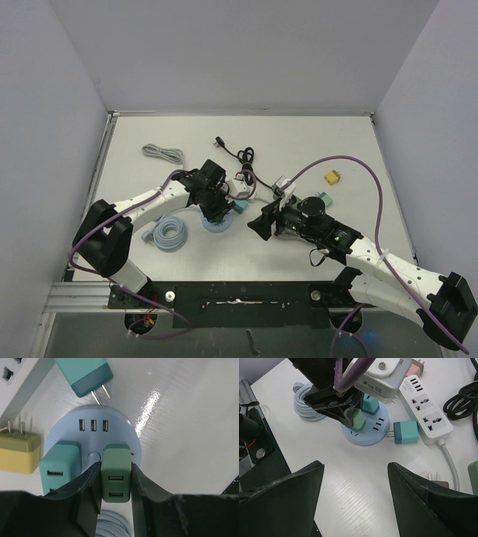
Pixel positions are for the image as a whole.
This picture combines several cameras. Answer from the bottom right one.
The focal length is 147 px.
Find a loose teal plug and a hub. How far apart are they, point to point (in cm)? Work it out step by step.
Loose teal plug: at (406, 432), depth ≈ 28.4 cm
Hub: at (367, 434), depth ≈ 30.3 cm
Difference in the image plane ≈ 7.3 cm
Depth difference = 30.3 - 28.4 = 1.9 cm
Distance = √(difference in the image plane² + depth difference²) = √(7.3² + 1.9²) = 7.5 cm
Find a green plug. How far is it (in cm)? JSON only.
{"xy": [358, 420], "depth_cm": 27.4}
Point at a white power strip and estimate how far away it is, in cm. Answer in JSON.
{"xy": [425, 414], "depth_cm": 28.3}
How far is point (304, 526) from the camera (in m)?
0.099
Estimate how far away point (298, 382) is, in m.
0.416
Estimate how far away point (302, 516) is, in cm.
9.5
